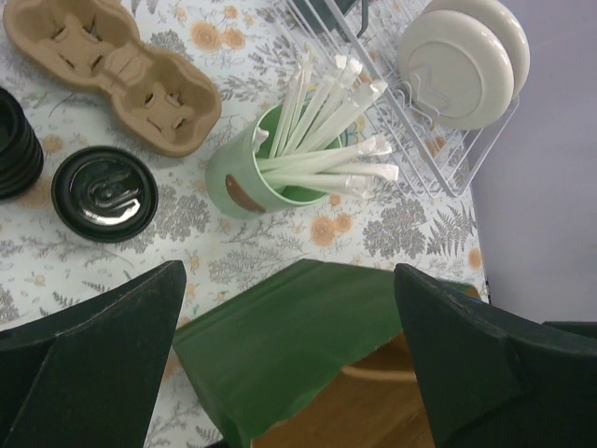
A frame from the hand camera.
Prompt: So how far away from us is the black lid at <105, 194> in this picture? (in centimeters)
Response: 32.2 cm

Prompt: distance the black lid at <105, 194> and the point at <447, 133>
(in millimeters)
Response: 626 mm

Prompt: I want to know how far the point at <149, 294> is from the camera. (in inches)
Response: 4.5 in

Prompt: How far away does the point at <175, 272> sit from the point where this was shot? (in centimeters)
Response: 14.0 cm

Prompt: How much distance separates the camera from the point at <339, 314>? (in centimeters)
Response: 32.5 cm

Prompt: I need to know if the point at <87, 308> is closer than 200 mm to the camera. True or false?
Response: True

